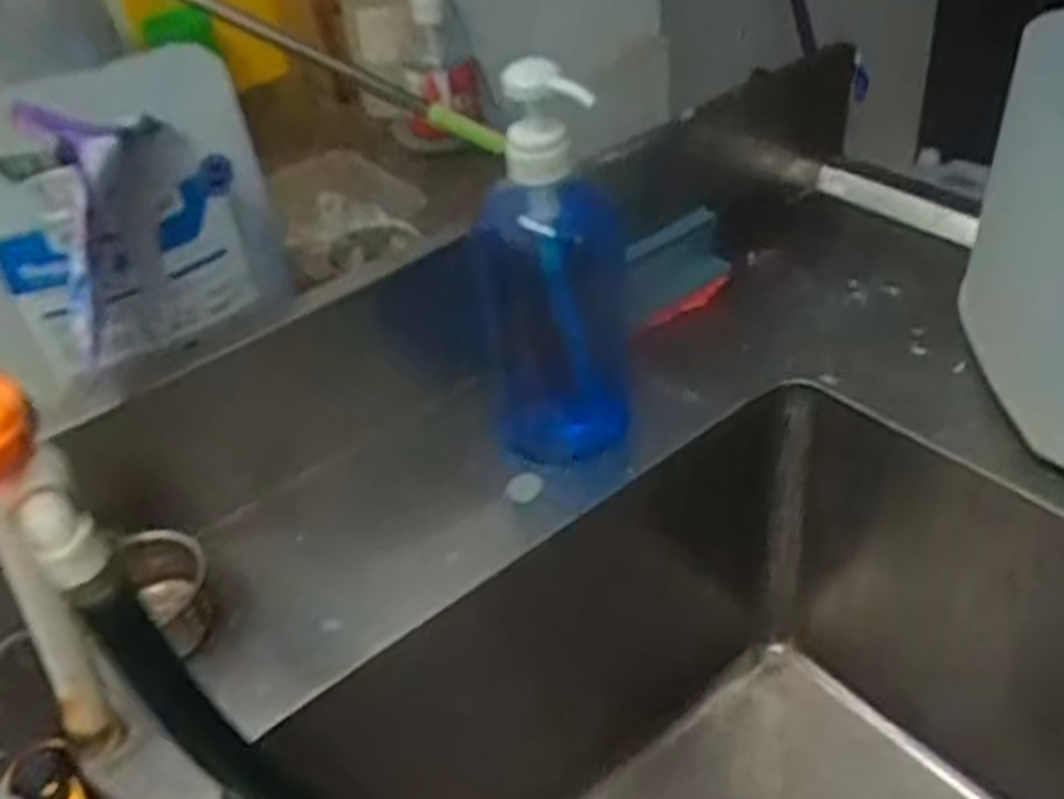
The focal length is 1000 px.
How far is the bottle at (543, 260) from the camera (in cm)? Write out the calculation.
Endpoints: (537, 55), (558, 465)
Real span ≈ 25.8 cm
Span in the image = √((558 − 537)² + (465 − 55)²) = 411 px
Distance from the camera = focal length × real span ÷ span in the image = 1000 × 25.8 ÷ 411 = 62.8 cm
